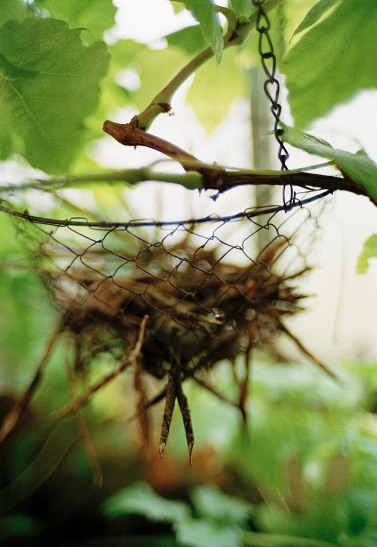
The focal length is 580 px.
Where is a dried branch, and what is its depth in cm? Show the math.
Location: (219, 172)
Opposite edges: (103, 129), (366, 194)
Size in pixels = √((366 − 103)² + (194 − 129)²) = 271 px
True size ≈ 20.9 cm
Distance from the camera = focal length × true size ÷ size in pixels = 580 × 20.9 ÷ 271 = 44.7 cm
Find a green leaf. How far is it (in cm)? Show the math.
Location: (339, 157)
Opposite edges: (280, 124), (376, 181)
Size in pixels = √((376 − 280)² + (181 − 124)²) = 112 px
True size ≈ 8.3 cm
Distance from the camera = focal length × true size ÷ size in pixels = 580 × 8.3 ÷ 112 = 43.0 cm
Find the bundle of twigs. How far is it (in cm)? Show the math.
Location: (176, 317)
Opposite edges: (65, 329), (301, 297)
Size in pixels = √((301 − 65)² + (329 − 297)²) = 238 px
True size ≈ 24.0 cm
Distance from the camera = focal length × true size ÷ size in pixels = 580 × 24.0 ÷ 238 = 58.5 cm
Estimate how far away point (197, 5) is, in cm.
43.7
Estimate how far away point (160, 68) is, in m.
0.690
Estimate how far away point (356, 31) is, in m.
0.437
